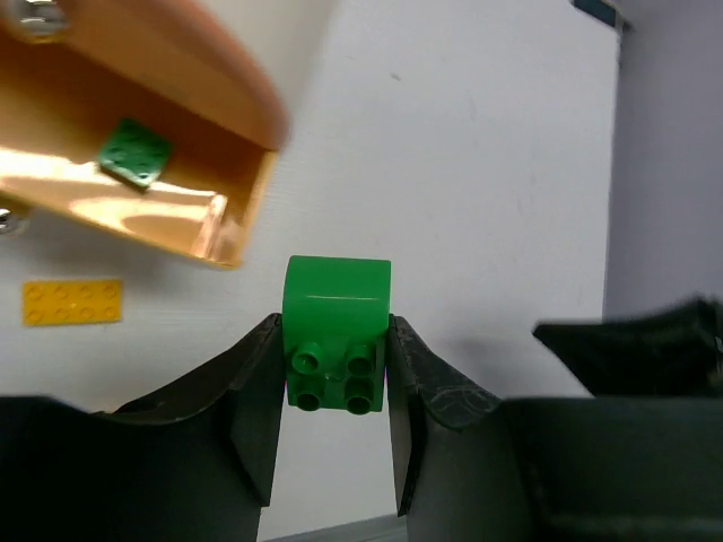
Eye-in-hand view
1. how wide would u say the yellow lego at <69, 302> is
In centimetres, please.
3
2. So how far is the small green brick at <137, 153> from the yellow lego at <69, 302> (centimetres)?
14
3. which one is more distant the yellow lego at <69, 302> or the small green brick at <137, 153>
yellow lego
